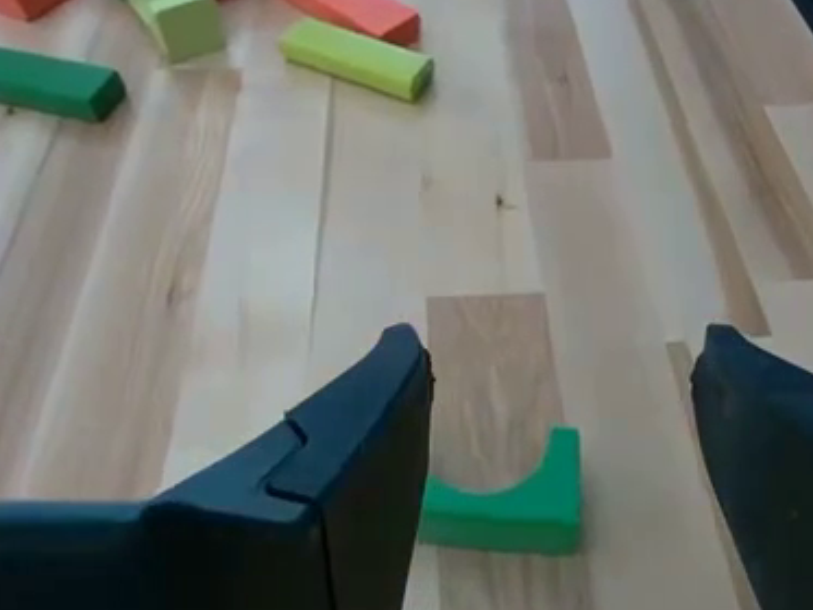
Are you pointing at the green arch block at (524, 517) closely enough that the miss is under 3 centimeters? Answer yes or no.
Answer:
No.
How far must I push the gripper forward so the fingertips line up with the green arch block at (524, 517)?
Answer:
6.2 centimeters.
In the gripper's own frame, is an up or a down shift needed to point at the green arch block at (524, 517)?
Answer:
Down.
